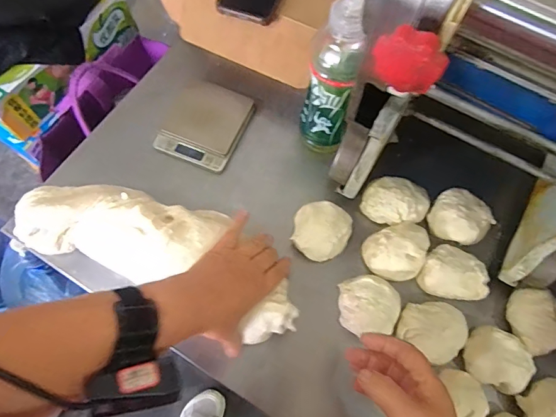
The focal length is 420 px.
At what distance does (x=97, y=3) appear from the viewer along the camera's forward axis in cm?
82.4

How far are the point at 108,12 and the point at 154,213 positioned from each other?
0.58 meters

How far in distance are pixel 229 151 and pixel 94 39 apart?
49.1cm

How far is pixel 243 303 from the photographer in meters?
0.43

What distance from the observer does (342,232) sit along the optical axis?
20.36 inches

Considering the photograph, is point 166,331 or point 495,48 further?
point 166,331

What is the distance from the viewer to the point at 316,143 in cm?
58.0

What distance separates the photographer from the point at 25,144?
0.85 meters

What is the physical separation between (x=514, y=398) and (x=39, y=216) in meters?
0.58

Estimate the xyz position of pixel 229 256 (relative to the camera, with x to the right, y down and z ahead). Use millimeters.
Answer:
(-52, 51, 442)

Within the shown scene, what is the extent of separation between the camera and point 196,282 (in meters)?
0.40

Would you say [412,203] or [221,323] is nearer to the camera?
[221,323]

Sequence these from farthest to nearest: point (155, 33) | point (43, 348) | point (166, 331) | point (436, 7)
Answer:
point (155, 33) → point (166, 331) → point (43, 348) → point (436, 7)

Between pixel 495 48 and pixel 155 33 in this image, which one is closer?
pixel 495 48

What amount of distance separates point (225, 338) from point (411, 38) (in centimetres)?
33.2

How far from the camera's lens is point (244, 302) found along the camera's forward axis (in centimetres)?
43.5

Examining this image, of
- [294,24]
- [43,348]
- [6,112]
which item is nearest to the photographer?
[43,348]

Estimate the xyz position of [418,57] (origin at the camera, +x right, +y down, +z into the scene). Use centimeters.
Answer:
(8.5, -9.2, 25.4)

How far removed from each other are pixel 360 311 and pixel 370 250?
82mm

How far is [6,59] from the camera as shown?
0.75 m

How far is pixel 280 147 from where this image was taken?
0.60 metres

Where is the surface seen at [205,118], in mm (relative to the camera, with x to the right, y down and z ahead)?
(-105, -130, 602)

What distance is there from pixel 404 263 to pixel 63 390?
36.7 centimetres
